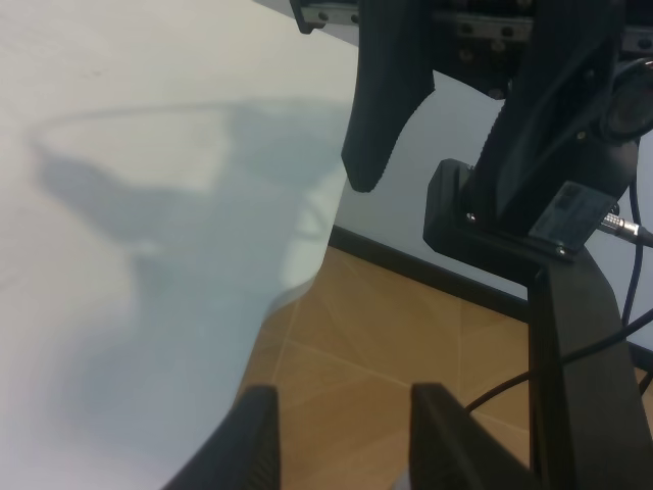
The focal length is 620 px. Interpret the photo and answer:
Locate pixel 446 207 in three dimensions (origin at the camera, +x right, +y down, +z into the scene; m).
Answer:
(0.085, -0.024, 0.434)

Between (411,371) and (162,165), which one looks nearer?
(162,165)

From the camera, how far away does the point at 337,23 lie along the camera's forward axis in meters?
0.26

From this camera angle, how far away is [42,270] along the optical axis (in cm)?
32.8

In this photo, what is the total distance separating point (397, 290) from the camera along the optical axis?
5.019ft

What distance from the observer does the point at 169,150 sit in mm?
426

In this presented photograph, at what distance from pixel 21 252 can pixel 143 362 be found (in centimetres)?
9.2

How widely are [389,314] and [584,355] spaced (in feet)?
3.62

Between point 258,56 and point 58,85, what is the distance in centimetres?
17.8

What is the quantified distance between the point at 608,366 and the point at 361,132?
0.24m

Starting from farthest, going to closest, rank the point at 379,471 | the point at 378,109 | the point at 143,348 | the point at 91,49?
the point at 379,471 > the point at 91,49 > the point at 143,348 > the point at 378,109

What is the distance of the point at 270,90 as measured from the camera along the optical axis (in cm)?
51.8

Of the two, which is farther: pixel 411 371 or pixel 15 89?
pixel 411 371

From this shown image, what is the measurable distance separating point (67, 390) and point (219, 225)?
0.459ft

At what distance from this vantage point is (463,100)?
3.842ft

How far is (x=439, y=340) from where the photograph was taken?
145.0cm

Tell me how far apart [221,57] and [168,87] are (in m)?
0.07

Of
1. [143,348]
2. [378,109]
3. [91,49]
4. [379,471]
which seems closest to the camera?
[378,109]

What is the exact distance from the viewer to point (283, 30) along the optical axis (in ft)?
1.96

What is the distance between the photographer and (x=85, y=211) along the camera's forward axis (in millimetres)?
365

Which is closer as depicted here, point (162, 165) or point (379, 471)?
point (162, 165)

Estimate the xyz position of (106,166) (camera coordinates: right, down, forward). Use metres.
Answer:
(-0.139, -0.047, 0.396)

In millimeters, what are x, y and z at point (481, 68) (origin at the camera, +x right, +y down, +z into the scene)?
(61, -68, 245)
